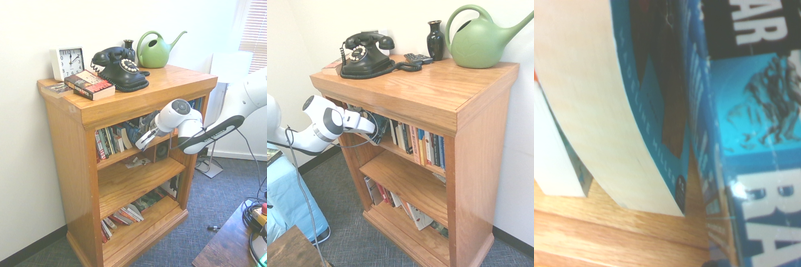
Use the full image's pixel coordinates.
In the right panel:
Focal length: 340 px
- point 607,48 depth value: 10.4 cm
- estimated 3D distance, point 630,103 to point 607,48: 2.4 cm
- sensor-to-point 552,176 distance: 16.1 cm
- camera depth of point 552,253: 15.9 cm
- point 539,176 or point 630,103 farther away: point 539,176
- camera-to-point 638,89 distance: 13.2 cm
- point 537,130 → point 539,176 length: 3.5 cm
